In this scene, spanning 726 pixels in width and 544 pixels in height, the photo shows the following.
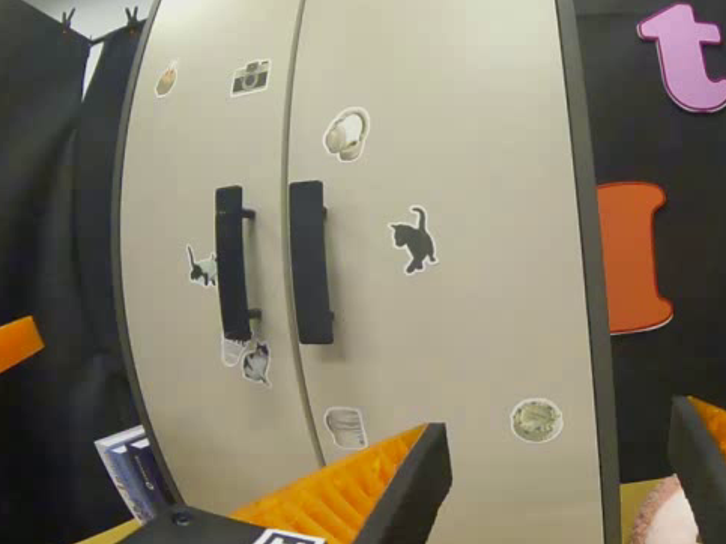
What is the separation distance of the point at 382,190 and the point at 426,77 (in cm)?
12.6

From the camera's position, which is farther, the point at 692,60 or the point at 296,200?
the point at 692,60

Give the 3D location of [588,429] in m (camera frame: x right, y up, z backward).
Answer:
(0.187, -0.167, -0.377)

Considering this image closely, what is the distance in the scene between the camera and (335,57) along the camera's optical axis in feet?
1.448

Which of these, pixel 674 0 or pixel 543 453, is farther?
pixel 674 0

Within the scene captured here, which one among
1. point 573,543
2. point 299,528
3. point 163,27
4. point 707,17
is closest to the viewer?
point 299,528

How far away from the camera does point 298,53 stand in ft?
1.501

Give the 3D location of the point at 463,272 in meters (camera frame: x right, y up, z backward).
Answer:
(0.086, -0.001, -0.404)

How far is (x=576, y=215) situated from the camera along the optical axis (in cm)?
37.2

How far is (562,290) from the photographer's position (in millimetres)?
378

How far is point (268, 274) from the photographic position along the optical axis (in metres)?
0.474

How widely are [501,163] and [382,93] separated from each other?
0.137 metres

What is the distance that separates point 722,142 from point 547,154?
62.4cm

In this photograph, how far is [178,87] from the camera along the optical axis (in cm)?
52.1

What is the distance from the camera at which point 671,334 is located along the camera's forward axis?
762 mm

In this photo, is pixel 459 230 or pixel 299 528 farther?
pixel 459 230

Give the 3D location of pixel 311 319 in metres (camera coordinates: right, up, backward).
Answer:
(-0.045, -0.045, -0.405)

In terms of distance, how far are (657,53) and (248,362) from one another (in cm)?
93.9

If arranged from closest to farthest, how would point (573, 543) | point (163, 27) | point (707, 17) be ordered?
1. point (573, 543)
2. point (163, 27)
3. point (707, 17)

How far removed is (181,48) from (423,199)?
0.392m

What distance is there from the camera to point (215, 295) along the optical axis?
50.9cm

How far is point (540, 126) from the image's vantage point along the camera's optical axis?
377 mm

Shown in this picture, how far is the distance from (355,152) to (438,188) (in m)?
0.089
